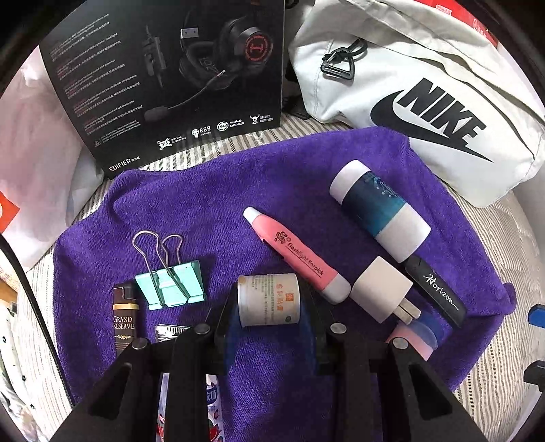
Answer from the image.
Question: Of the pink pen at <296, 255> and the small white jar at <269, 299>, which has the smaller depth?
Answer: The closer one is the small white jar.

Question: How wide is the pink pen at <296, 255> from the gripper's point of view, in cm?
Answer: About 1.6 cm, judging by the image.

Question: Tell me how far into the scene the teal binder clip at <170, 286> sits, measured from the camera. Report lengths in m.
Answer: That's 0.115 m.

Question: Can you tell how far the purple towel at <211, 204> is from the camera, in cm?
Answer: Its depth is about 15.1 cm.

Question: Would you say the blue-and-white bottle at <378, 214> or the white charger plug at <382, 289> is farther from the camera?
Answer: The blue-and-white bottle.

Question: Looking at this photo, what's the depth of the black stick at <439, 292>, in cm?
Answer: It's 11.2 cm away.

